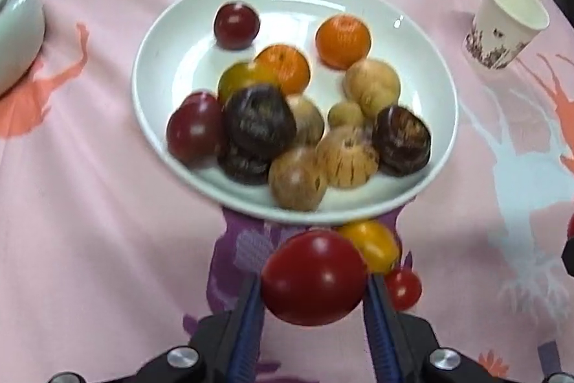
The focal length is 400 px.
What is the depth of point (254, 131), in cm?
22.3
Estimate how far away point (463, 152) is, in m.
0.322
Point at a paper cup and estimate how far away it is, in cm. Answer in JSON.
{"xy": [511, 17], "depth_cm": 30.5}
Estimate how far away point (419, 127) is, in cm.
25.6
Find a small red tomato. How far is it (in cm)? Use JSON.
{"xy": [313, 280], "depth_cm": 10.9}
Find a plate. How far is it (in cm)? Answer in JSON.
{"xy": [180, 58], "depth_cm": 30.3}
